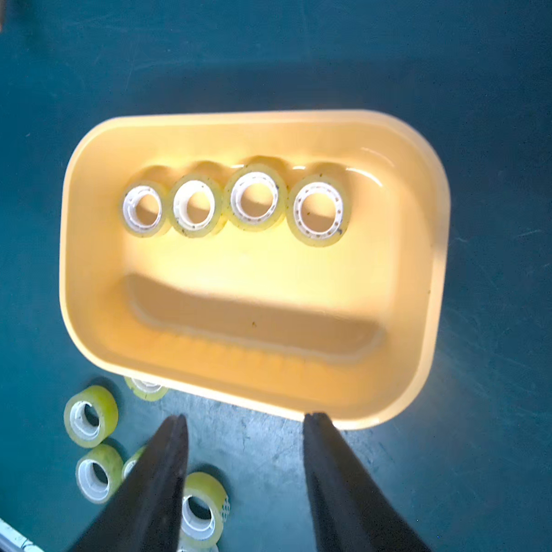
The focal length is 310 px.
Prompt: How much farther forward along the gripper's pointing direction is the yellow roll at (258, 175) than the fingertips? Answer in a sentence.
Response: Only counting the approach direction, the yellow roll at (258, 175) is forward of the fingertip plane by 6.6 inches.

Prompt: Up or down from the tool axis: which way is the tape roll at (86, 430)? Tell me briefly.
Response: Move down.

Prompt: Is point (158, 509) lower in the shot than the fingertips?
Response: Yep.

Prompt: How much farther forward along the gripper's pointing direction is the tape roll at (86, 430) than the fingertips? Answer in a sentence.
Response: Only counting the approach direction, the tape roll at (86, 430) is forward of the fingertip plane by 5.3 inches.

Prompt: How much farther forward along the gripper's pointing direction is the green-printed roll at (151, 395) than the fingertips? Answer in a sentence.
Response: Only counting the approach direction, the green-printed roll at (151, 395) is forward of the fingertip plane by 5.1 inches.

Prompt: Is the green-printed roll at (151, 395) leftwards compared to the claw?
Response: yep

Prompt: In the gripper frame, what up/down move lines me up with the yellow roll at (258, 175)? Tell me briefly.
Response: Move 1.7 inches up.

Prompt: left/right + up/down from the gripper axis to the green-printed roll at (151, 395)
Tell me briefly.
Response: Go 2.9 inches left and 4.8 inches down.

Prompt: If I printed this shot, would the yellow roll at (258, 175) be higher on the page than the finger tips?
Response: Yep.

